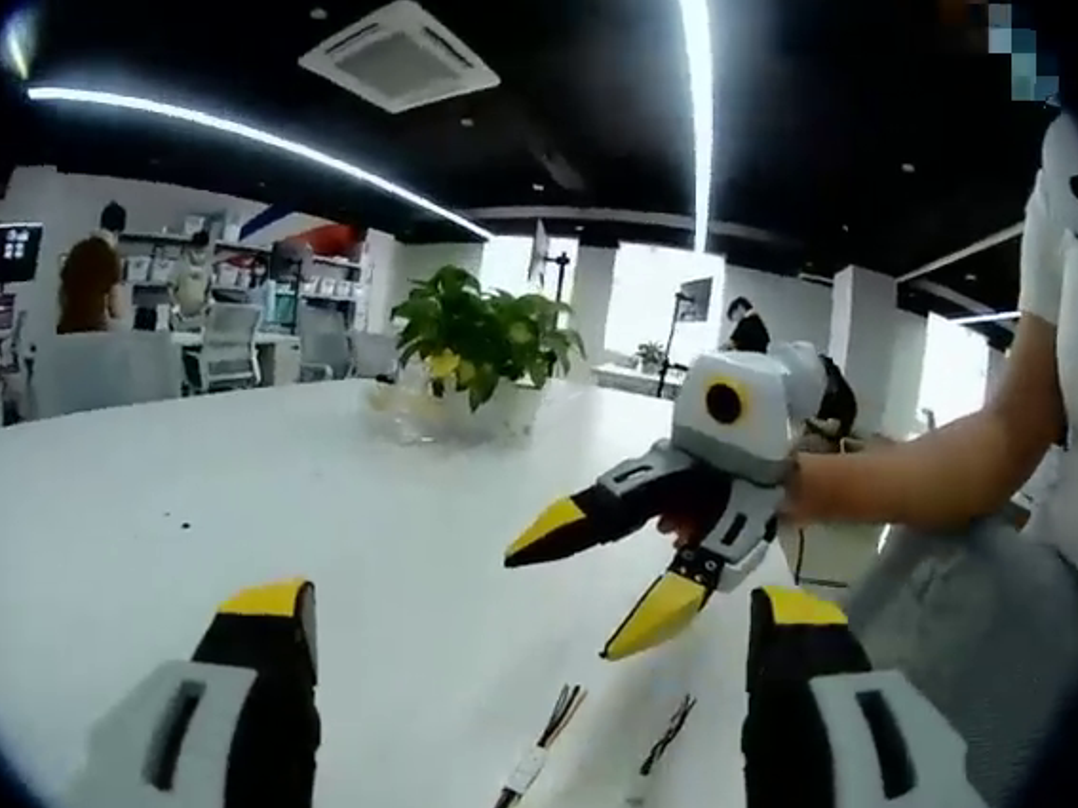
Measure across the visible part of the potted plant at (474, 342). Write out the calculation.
Physical size ≈ 33.9 cm
Endpoints: (393, 314), (553, 369)
Size in the image = √((553 − 393)² + (369 − 314)²) = 169 px
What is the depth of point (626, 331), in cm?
566.5
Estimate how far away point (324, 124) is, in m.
2.817
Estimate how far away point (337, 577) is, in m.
0.291
